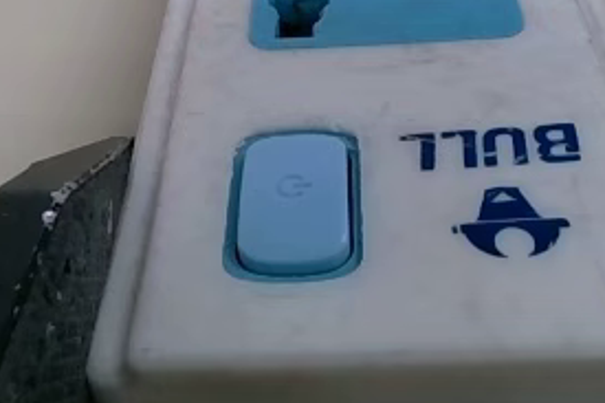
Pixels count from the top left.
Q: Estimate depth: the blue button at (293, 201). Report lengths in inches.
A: Approximately 3.3 inches.
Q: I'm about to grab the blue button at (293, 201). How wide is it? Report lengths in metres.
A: Approximately 0.011 metres.
